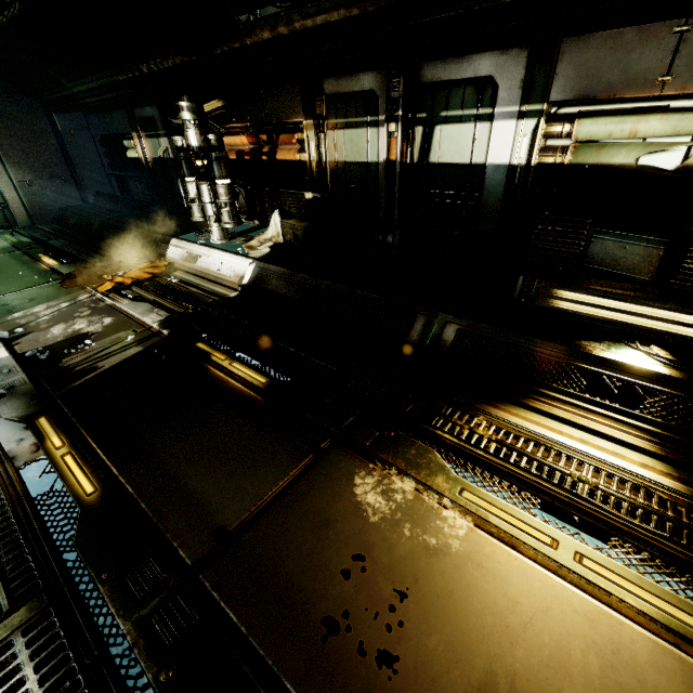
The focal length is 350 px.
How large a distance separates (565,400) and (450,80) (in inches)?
170

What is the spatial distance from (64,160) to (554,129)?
1474cm

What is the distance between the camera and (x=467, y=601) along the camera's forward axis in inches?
79.0

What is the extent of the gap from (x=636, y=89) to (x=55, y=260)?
1070 cm

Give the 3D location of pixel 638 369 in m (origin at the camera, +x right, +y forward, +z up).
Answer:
(2.61, 3.09, -0.21)

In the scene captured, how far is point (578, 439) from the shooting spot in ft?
9.79

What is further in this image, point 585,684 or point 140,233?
point 140,233

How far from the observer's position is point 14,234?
11.0m

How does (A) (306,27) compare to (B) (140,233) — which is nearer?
(A) (306,27)

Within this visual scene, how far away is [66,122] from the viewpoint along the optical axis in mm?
11516

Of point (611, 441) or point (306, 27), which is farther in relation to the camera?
point (306, 27)

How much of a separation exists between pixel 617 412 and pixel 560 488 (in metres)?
1.09

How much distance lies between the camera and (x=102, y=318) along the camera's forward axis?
5383mm

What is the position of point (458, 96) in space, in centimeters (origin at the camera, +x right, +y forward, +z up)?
(151, 466, 336)

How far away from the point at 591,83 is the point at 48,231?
13.8m

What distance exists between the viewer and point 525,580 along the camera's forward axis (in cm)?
208

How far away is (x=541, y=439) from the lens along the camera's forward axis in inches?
116

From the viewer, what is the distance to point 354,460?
9.48 ft

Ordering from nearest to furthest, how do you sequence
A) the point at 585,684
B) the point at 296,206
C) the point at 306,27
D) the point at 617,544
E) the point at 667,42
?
the point at 585,684 < the point at 617,544 < the point at 667,42 < the point at 306,27 < the point at 296,206

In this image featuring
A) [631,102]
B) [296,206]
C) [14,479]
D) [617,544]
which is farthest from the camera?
[296,206]

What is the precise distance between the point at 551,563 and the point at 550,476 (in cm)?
70

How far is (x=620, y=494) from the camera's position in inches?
98.9

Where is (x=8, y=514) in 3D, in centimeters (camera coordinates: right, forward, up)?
(-252, 258, -125)
